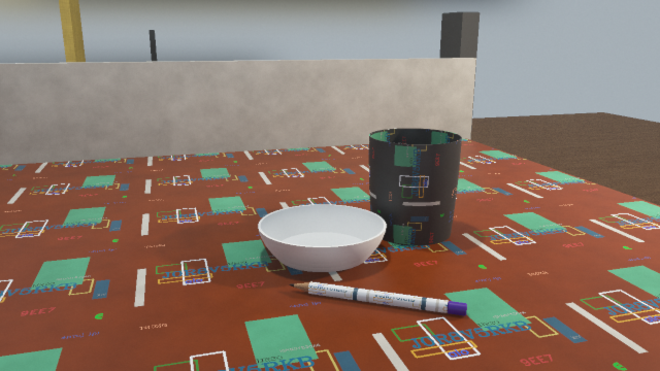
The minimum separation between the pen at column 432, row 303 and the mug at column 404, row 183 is 125 millimetres.
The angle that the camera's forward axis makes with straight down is 74 degrees.
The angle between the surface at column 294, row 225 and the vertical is 31 degrees.
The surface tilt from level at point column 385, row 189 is 87 degrees.
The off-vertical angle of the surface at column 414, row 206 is 3 degrees.
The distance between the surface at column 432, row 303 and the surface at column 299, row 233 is 196 millimetres.
